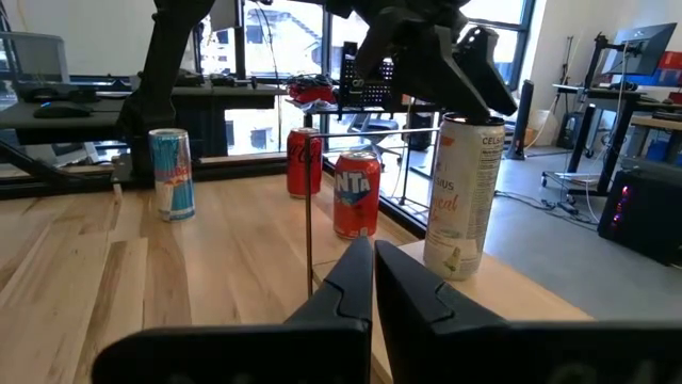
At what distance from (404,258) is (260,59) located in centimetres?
376.8

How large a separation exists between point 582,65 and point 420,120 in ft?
10.145

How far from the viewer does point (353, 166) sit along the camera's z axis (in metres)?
0.469

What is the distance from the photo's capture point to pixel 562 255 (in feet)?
7.328

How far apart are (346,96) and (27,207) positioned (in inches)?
84.14

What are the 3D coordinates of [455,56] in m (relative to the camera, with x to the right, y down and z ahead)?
(0.105, -0.133, 0.335)

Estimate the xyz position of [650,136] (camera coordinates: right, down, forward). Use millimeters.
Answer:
(2469, -465, 2791)

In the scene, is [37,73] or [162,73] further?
[37,73]

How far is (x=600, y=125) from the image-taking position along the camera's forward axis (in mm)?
3931

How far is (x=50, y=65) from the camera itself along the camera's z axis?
97.69 inches

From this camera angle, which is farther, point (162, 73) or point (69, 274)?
point (162, 73)

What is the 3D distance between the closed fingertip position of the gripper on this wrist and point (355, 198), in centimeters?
37.1

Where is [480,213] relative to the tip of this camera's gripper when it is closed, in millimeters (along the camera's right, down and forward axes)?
(107, 0, 197)

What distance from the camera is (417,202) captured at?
118.46 inches

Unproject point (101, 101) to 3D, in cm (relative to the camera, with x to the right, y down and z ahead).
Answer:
(-82.6, -30.6, 115.0)

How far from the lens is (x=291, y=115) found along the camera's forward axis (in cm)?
311.0

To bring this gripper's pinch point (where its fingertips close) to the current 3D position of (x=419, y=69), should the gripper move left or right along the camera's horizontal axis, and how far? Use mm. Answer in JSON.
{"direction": "right", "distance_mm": 48}

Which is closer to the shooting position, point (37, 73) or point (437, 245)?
point (437, 245)

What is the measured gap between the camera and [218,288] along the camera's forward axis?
38.7cm

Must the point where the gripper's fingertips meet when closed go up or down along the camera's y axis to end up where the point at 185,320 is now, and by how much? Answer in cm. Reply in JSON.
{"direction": "down", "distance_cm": 10.6}

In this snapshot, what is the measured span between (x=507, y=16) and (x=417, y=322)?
5577mm

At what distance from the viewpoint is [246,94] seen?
111.6 cm

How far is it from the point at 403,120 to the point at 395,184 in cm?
70.2

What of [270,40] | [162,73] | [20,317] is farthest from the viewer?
[270,40]

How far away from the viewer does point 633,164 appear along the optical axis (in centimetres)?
252.2

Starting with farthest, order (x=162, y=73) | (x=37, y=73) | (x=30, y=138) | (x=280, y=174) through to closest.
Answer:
(x=37, y=73) → (x=30, y=138) → (x=280, y=174) → (x=162, y=73)

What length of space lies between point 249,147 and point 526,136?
158.63 inches
